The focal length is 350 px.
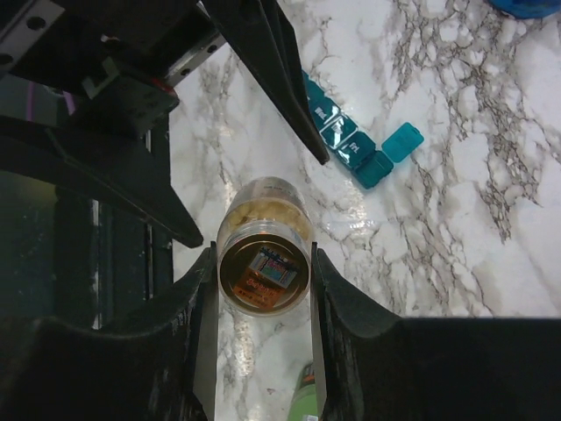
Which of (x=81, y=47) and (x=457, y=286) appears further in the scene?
(x=457, y=286)

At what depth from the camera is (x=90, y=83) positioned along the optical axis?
0.165 metres

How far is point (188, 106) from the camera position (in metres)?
0.445

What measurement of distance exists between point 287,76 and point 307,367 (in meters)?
0.313

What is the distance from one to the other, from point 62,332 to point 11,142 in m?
0.138

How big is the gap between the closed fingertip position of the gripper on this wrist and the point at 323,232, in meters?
0.253

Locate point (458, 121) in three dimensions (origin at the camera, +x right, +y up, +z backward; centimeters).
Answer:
(20.3, 10.5, -39.5)

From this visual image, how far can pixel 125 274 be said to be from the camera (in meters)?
0.422

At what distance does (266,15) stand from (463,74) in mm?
344

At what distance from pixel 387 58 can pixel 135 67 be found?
336 millimetres

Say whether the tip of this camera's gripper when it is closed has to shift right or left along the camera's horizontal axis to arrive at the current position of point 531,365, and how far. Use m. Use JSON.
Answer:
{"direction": "right", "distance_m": 0.029}

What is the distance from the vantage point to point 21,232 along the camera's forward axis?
17.61 inches

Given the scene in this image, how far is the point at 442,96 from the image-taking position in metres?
0.402

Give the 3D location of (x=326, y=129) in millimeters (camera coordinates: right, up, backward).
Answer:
(50, 94, -391)

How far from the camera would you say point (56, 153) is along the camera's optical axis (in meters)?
0.152

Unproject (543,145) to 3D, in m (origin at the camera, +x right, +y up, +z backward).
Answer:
(0.291, 0.075, -0.378)

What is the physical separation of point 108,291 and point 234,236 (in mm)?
351

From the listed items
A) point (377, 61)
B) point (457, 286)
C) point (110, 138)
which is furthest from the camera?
point (377, 61)

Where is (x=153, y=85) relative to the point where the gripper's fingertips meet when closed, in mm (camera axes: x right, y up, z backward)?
(-62, 87, -31)

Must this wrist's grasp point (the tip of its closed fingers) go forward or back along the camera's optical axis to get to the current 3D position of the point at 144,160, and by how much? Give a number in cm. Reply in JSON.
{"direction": "forward", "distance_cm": 5.6}

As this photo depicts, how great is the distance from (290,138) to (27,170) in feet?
0.996

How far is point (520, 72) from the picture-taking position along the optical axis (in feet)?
1.292

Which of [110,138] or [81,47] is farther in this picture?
[110,138]

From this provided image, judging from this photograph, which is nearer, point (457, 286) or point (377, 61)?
point (457, 286)

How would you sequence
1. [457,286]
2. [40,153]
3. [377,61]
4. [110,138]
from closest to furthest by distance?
[40,153] < [110,138] < [457,286] < [377,61]

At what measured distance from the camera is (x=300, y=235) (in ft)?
0.487

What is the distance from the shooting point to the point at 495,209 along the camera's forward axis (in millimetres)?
375
